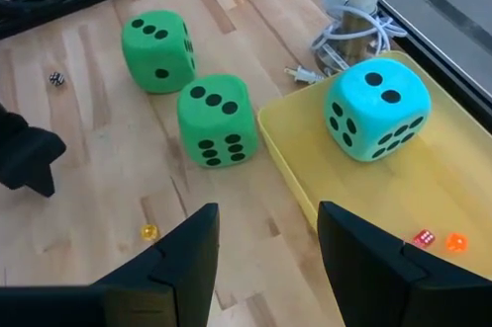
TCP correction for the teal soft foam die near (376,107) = 12cm to the right, then 0cm up
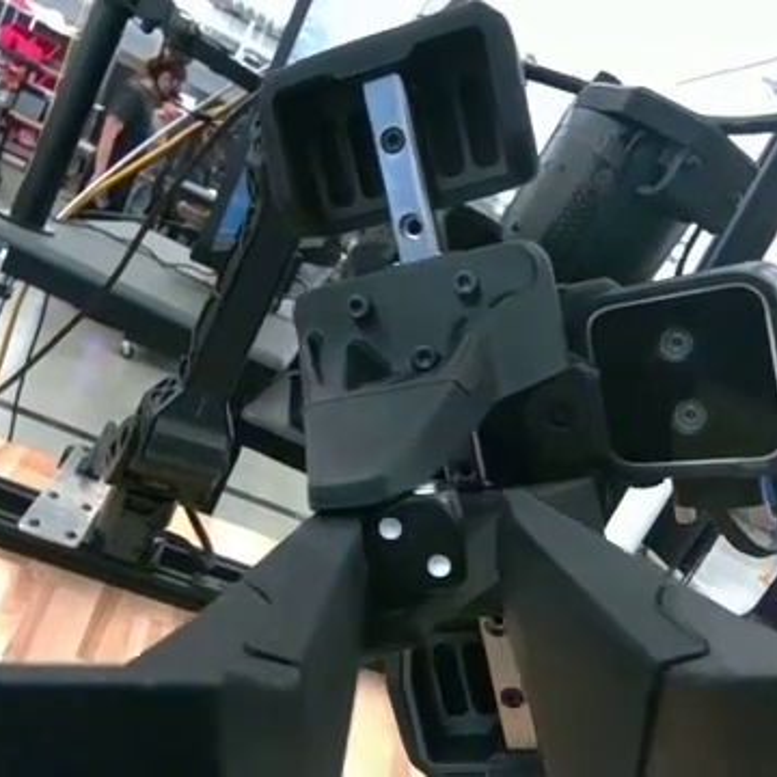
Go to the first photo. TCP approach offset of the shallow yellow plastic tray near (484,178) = 21cm
